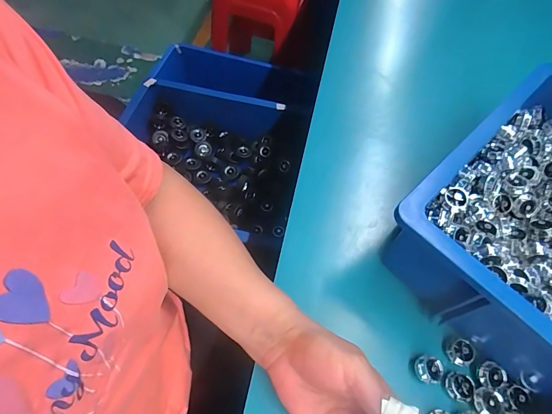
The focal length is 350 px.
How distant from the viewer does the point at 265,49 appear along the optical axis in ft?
5.403

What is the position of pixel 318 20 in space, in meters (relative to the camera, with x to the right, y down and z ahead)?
(0.162, -0.706, 1.339)

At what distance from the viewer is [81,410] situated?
21.5 cm

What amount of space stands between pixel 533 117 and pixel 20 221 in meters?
0.518

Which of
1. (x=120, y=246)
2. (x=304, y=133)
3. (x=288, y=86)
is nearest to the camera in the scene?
(x=120, y=246)

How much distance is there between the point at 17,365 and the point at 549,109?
56.5 cm

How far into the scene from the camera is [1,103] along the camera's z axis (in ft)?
0.596

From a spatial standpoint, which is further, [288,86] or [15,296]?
[288,86]

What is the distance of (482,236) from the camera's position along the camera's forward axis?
0.315 meters

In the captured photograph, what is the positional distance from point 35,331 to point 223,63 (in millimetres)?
1291

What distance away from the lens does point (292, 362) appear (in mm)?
282

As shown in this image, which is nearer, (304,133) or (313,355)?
(313,355)

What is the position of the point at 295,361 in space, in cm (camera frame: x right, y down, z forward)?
(1.6, 12.3, 28.1)

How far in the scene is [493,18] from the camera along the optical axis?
1.052 metres

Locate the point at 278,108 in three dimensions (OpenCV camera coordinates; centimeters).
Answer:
(0.6, -19.9, 71.2)

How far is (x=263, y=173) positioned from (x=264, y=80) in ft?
2.472

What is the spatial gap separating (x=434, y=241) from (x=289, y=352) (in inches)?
5.76

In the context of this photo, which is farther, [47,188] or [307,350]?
[307,350]

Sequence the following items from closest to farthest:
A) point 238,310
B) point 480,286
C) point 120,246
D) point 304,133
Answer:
point 120,246
point 480,286
point 238,310
point 304,133

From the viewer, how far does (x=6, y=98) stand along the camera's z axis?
0.603 feet

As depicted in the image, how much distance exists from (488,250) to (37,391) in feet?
1.088

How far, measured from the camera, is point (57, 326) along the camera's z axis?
19.3cm

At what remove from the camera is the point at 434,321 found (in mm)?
350
